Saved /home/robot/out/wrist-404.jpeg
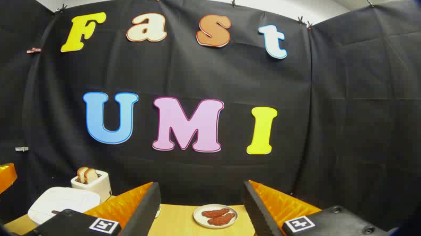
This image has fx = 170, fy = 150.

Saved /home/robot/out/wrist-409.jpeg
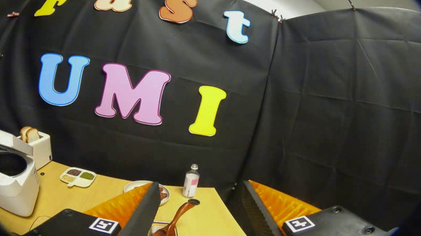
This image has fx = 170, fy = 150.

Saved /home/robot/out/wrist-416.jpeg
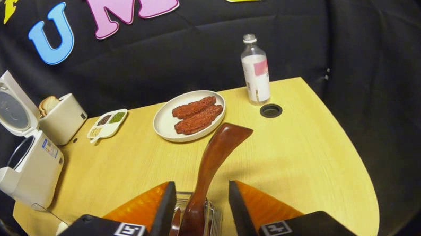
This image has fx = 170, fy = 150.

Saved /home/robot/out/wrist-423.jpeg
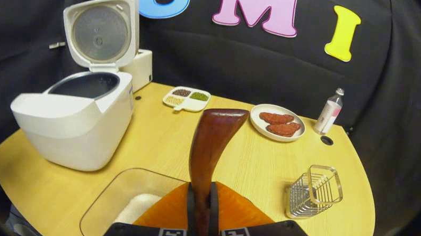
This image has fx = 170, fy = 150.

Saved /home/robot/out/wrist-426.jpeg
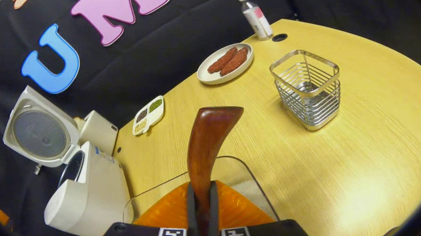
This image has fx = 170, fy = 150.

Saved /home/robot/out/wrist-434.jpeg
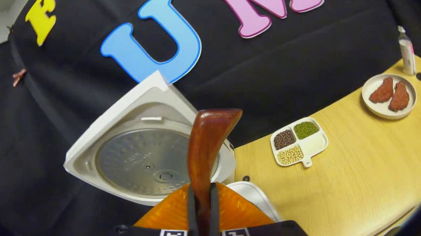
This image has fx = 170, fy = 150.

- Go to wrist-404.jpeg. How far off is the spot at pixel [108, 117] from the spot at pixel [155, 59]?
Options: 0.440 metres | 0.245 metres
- 0.440 metres
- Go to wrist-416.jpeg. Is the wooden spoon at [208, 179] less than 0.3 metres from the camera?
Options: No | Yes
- Yes
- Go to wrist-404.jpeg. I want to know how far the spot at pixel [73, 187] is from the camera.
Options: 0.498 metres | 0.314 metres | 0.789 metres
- 0.498 metres
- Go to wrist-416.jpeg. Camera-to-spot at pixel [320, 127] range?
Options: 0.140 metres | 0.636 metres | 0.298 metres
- 0.298 metres
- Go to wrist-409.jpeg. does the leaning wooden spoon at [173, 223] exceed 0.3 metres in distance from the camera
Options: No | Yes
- Yes
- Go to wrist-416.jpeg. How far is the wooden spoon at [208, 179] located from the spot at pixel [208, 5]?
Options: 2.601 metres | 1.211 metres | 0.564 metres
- 0.564 metres
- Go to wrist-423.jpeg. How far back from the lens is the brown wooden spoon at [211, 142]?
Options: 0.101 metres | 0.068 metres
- 0.101 metres
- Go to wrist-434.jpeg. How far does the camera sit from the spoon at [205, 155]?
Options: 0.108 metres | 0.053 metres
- 0.108 metres
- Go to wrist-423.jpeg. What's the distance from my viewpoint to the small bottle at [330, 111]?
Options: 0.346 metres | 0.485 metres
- 0.485 metres
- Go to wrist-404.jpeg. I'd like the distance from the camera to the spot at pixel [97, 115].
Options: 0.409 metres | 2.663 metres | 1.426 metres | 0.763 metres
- 0.763 metres
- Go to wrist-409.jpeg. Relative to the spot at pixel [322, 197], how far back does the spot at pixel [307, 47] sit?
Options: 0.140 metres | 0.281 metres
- 0.281 metres
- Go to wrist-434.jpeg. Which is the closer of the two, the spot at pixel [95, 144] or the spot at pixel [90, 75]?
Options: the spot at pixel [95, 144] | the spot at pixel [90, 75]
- the spot at pixel [95, 144]
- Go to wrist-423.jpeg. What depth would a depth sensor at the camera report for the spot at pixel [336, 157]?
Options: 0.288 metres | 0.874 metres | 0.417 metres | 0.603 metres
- 0.417 metres
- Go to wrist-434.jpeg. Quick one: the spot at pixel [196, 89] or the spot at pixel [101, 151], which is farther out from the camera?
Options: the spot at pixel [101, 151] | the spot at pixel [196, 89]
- the spot at pixel [196, 89]
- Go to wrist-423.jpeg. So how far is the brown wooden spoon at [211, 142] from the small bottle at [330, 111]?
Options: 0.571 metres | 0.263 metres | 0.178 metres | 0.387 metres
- 0.571 metres
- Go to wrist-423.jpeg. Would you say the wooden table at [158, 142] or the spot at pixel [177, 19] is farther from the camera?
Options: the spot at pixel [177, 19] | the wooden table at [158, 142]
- the spot at pixel [177, 19]
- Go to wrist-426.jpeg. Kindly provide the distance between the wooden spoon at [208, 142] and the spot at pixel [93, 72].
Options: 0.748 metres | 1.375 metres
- 0.748 metres
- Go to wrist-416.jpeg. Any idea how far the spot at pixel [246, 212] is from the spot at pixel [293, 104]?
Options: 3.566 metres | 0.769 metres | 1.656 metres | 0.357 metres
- 0.357 metres
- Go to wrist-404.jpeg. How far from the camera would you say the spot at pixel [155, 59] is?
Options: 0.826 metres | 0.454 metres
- 0.826 metres
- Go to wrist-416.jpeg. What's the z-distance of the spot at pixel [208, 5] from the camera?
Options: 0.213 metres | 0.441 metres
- 0.441 metres
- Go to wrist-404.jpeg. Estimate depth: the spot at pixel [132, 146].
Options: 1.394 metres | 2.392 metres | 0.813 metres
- 0.813 metres
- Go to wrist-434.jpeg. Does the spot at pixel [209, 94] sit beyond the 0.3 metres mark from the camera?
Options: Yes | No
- Yes
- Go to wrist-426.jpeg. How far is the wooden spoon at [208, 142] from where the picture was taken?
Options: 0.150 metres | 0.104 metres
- 0.104 metres
